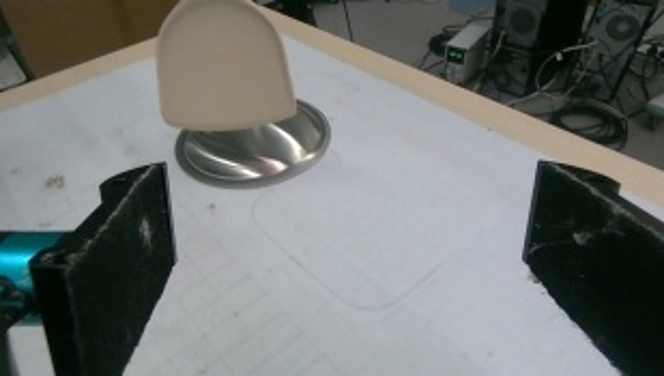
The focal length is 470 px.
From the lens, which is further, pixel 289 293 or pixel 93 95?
pixel 93 95

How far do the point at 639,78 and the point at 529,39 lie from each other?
0.494 meters

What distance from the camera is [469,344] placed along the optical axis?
280mm

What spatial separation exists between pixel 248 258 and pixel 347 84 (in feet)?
0.844

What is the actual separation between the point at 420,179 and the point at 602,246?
1.021 ft

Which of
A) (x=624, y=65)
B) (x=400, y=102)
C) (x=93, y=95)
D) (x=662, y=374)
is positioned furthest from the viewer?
(x=624, y=65)

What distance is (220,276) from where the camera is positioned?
320mm

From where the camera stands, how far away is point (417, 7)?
2417 millimetres

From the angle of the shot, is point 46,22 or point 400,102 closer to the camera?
point 400,102

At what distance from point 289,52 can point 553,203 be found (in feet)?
1.731

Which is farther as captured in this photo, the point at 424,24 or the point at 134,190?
the point at 424,24

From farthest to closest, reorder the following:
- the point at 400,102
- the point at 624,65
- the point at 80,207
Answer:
the point at 624,65 → the point at 400,102 → the point at 80,207

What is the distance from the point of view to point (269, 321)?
294 millimetres

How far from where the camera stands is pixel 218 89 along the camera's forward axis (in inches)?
13.02

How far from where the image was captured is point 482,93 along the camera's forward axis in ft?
5.484

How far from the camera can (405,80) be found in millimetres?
547

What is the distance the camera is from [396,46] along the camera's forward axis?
209.4 cm

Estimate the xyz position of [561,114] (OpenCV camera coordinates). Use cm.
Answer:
(76.5, -24.6, 160.2)

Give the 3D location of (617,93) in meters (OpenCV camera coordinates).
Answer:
(0.994, -0.332, 1.682)

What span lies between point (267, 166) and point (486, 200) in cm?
18.1

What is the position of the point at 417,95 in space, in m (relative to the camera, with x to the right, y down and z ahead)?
(0.089, -0.097, 0.490)

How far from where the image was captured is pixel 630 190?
375 millimetres

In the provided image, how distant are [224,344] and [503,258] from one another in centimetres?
19.3
